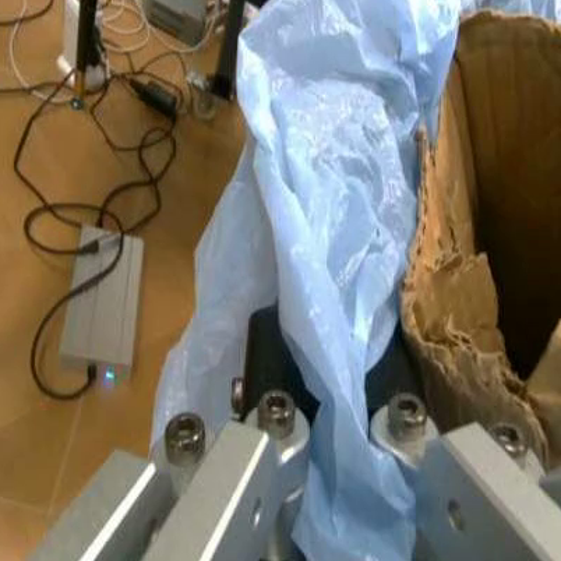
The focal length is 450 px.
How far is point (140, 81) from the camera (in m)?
1.310
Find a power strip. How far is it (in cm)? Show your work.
Location: (101, 303)
Endpoints: (73, 299), (135, 311)
Apparent size = sqrt((135 - 73)^2 + (311 - 299)^2) = 63 px
Actual size ≈ 11.9 cm
Depth = focal length * actual size / apparent size = 450 * 11.9 / 63 = 85.0 cm
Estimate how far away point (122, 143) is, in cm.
118.2
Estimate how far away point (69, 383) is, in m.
0.848
